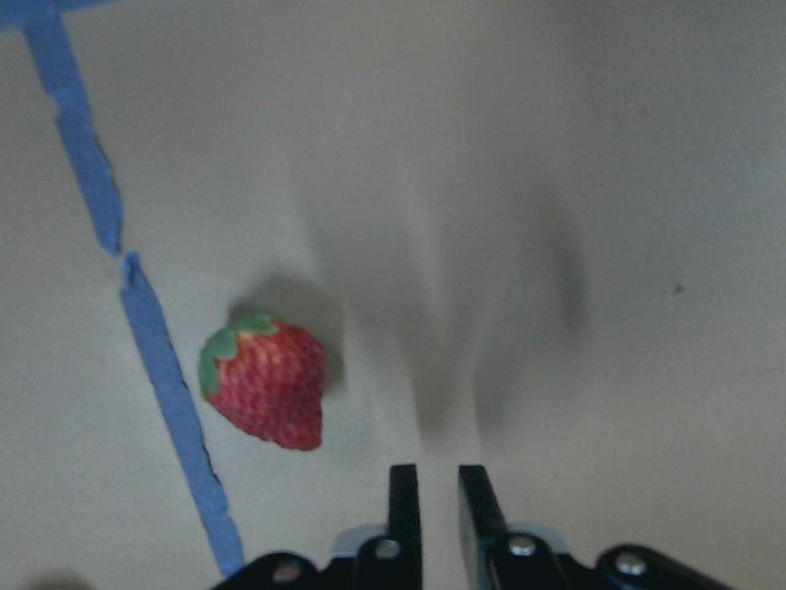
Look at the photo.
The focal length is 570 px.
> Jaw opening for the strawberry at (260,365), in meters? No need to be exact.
Somewhere near 0.03 meters.
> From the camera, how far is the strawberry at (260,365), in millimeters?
The camera is 139 millimeters from the strawberry at (260,365).
